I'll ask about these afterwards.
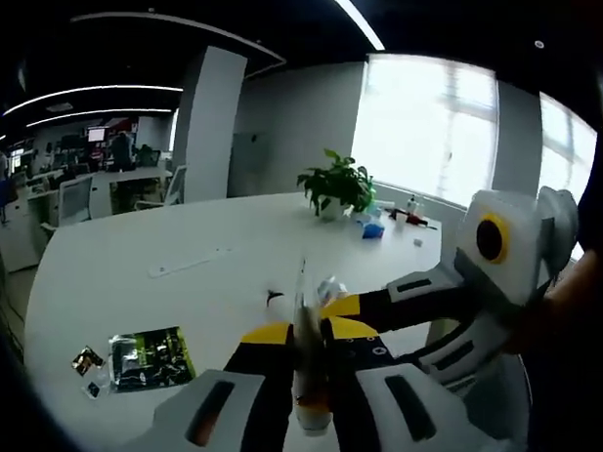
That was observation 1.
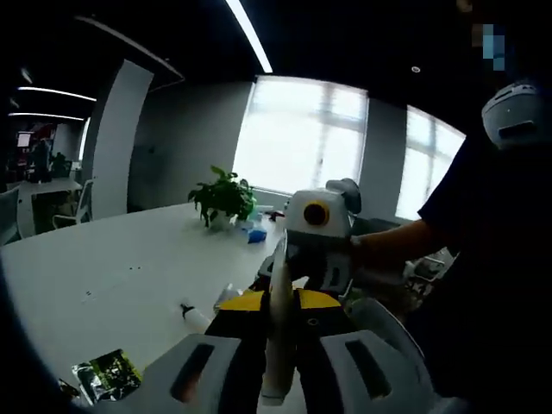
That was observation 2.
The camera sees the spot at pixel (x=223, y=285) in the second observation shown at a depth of 0.53m.
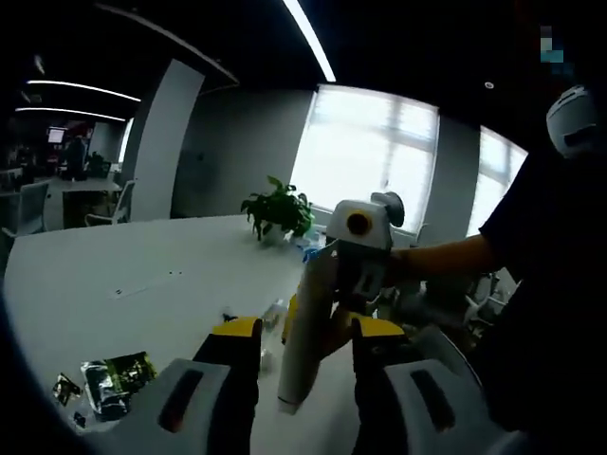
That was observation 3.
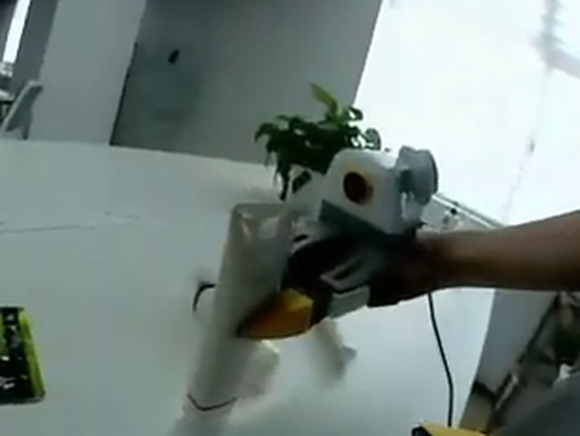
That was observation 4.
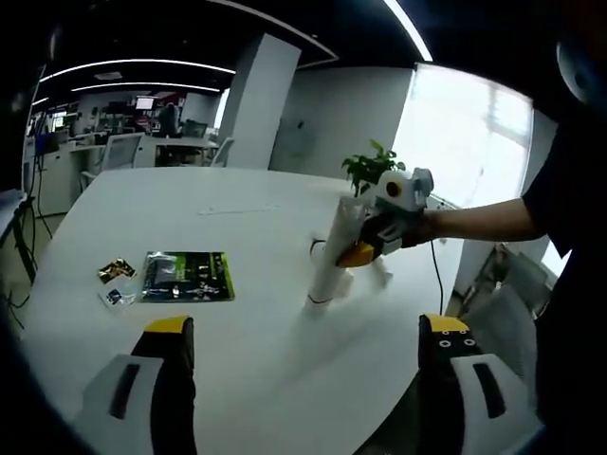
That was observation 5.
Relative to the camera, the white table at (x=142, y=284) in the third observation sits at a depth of 0.40m.
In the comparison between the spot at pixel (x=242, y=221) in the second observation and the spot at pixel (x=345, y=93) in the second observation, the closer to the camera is the spot at pixel (x=242, y=221) in the second observation.
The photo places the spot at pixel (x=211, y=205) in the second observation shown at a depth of 0.98m.
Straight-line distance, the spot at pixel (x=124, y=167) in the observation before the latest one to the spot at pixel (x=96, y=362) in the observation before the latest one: 0.75m.
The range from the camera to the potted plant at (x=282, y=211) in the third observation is 1.05m.
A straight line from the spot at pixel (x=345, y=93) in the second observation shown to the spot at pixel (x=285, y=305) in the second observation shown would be 2.97m long.
